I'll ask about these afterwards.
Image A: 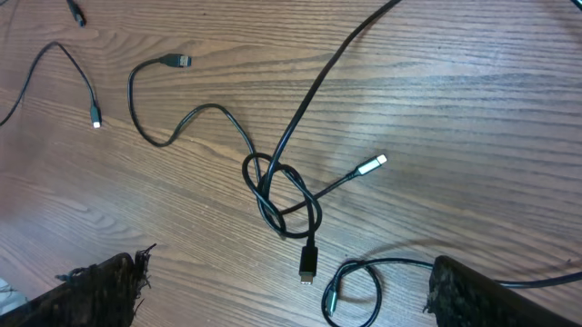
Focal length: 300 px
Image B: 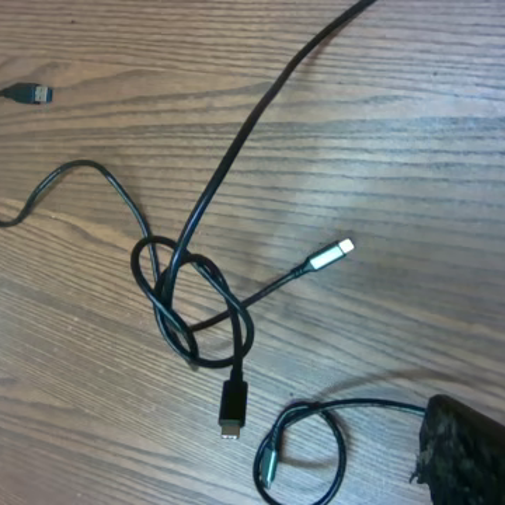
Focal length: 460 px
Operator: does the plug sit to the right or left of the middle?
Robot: left
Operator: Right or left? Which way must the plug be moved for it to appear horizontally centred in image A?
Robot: right
